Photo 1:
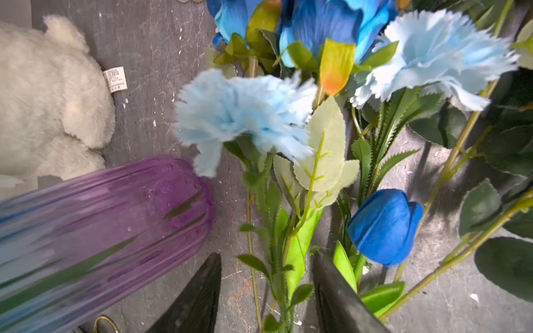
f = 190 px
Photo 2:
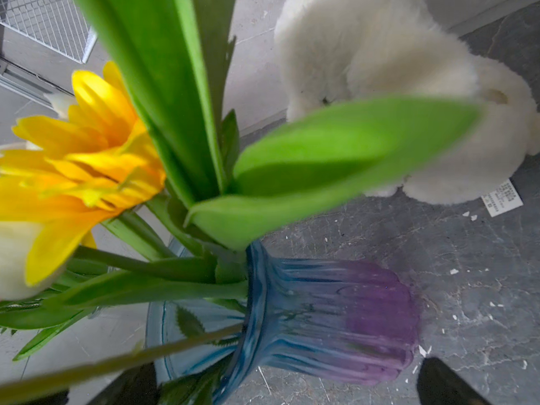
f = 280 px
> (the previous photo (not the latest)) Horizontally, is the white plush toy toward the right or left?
Left.
